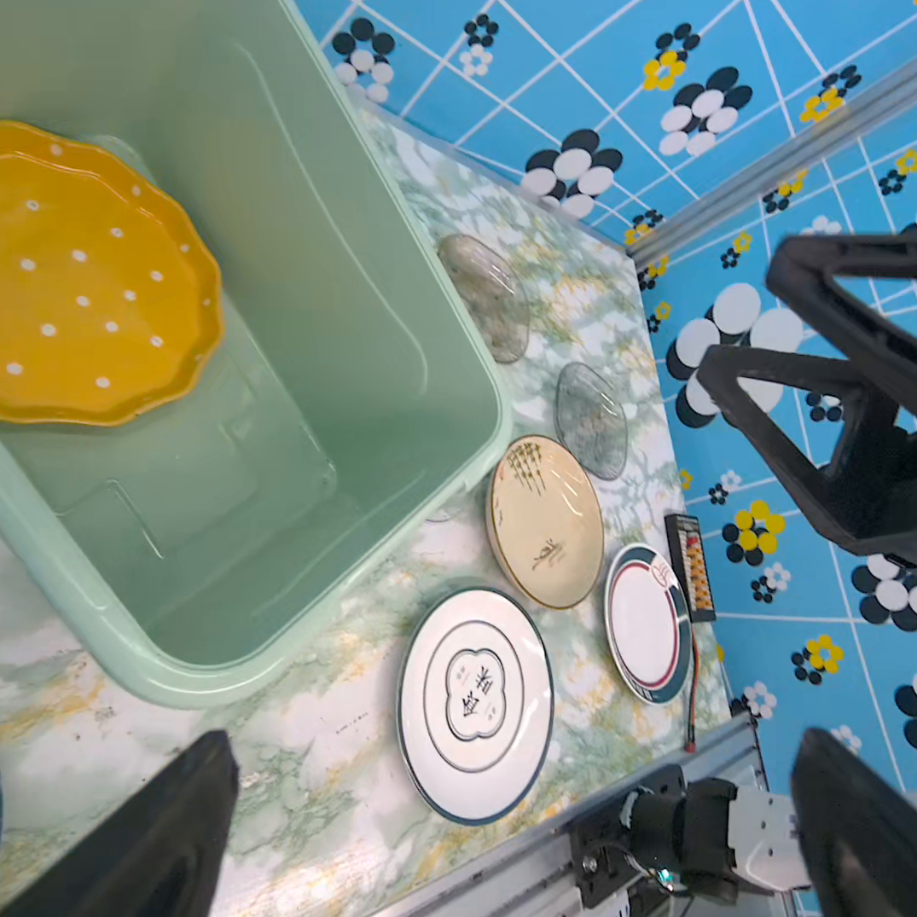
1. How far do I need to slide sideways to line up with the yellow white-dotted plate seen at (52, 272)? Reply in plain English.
The lateral offset of the yellow white-dotted plate seen at (52, 272) from the gripper fingertips is 29.3 centimetres left.
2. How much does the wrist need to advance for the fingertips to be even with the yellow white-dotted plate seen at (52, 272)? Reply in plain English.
Counting only the direction the gripper points, the yellow white-dotted plate seen at (52, 272) is ahead of the jaw tips by 31.4 centimetres.
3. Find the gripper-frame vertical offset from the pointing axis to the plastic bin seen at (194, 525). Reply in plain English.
In the gripper's own frame, the vertical correction needed to align with the plastic bin seen at (194, 525) is 14.9 centimetres down.
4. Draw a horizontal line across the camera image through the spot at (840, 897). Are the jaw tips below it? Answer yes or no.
No.
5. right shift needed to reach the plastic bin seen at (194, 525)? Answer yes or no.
no
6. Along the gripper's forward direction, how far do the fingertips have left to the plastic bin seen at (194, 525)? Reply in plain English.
The approach-axis offset between the TCP and the plastic bin seen at (194, 525) is 27.6 centimetres.
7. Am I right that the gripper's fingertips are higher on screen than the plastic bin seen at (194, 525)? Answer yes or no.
No.
